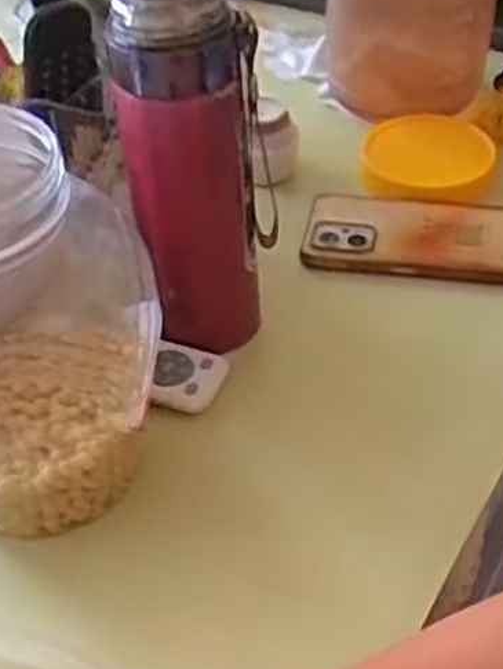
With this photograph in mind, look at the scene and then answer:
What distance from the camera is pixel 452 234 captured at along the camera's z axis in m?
0.608

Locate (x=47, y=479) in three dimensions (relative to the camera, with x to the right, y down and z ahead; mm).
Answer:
(-95, 69, 415)

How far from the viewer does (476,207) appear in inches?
24.64

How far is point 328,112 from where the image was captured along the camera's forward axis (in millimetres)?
753

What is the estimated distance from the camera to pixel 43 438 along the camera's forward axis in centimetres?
43.9

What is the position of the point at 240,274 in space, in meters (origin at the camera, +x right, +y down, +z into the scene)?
(-0.006, -0.032, 0.522)

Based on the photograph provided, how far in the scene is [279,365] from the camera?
20.86 inches

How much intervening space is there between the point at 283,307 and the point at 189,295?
0.069m

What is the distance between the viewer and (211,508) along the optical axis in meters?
0.454

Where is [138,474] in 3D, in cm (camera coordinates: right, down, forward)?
(-6.0, 7.6, 47.5)

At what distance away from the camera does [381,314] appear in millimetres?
568

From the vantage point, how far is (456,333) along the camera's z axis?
559 mm

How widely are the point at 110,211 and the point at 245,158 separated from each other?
0.090 m

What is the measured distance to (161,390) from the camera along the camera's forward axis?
512 millimetres

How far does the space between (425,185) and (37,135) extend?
316 mm
